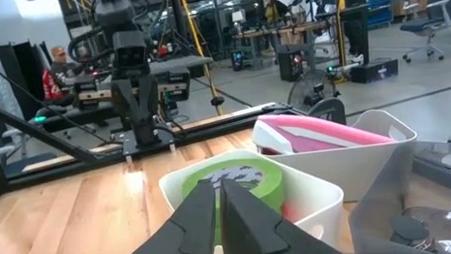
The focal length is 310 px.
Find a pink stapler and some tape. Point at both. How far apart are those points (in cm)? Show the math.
Pink stapler: pixel (285, 133), depth: about 43.4 cm
Tape: pixel (255, 174), depth: about 37.3 cm
Gap in the image plane: about 7.4 cm
Depth gap = 43.4 - 37.3 = 6.1 cm
Total distance = sqrt(gap in the image plane^2 + depth gap^2) = sqrt(7.4^2 + 6.1^2) = 9.6 cm
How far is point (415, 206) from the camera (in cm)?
37.0
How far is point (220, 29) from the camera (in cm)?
465.8
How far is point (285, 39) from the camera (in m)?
4.58
